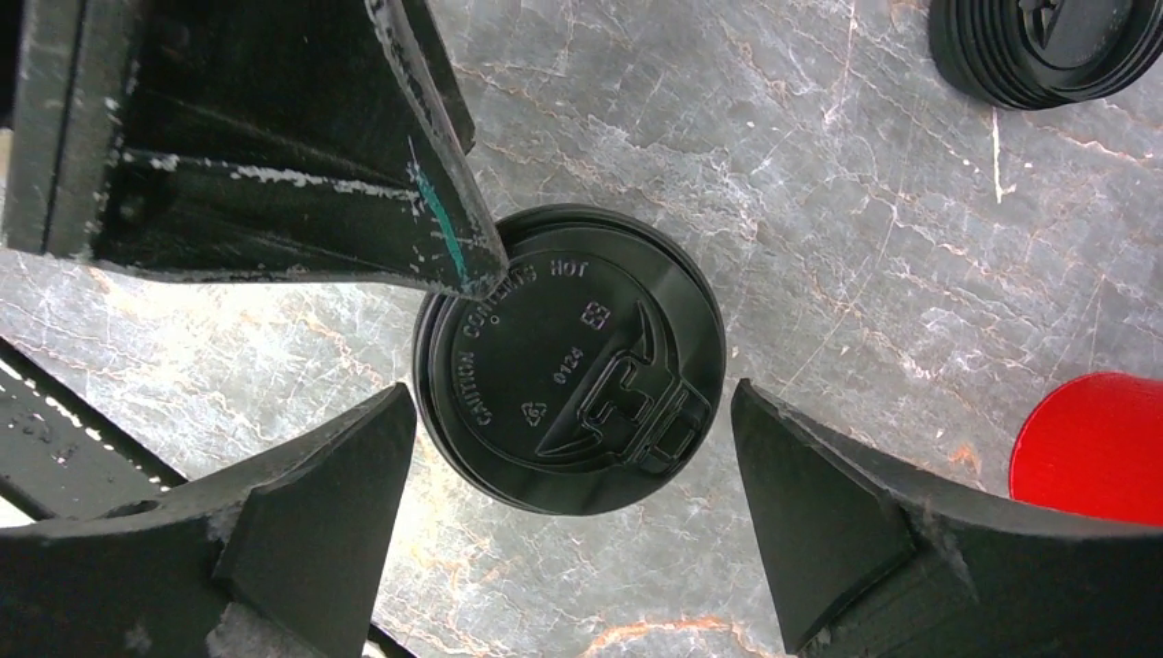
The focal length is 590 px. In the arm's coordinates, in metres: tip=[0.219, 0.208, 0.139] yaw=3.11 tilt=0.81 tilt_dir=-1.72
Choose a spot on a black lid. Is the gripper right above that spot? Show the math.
Black lid: at (571, 369)
Spot straight below the gripper: (567, 389)
Offset right in the picture ≈ 0.001 m
Offset up in the picture ≈ 0.005 m
Picture right, in the arm's axes = (cos(yaw), sin(yaw)) = (cos(3.11), sin(3.11)) = (-1.000, 0.032)
Picture up, in the arm's axes = (-sin(yaw), cos(yaw)) = (-0.032, -1.000)
Move = offset right · picture right + offset up · picture up = 0.001 · (-1.000, 0.032) + 0.005 · (-0.032, -1.000) = (-0.001, -0.005) m
New position = tip + move = (0.219, 0.208) + (-0.001, -0.005) = (0.218, 0.203) m
Distance to move = √((-0.001)² + (-0.005)²) = 0.005 m
Lined up (within 0.02 m)? 0.005 < 0.02, so yes
